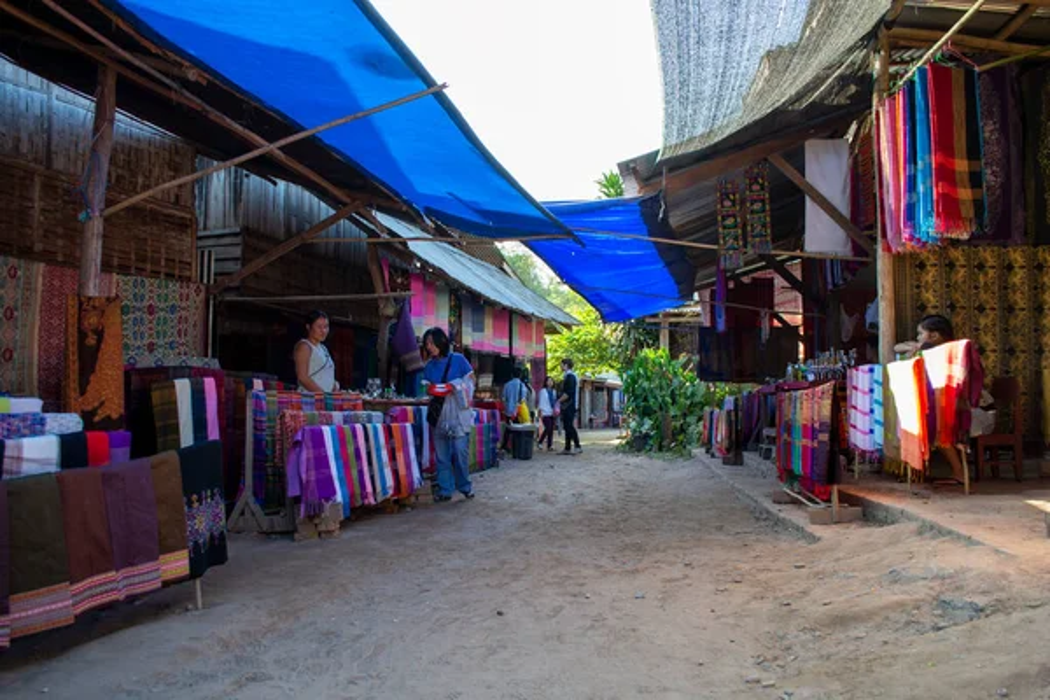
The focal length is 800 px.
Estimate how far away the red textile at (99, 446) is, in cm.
382.0
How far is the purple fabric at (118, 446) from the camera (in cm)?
411.7
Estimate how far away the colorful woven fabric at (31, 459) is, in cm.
330.7
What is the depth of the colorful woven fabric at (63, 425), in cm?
405.7
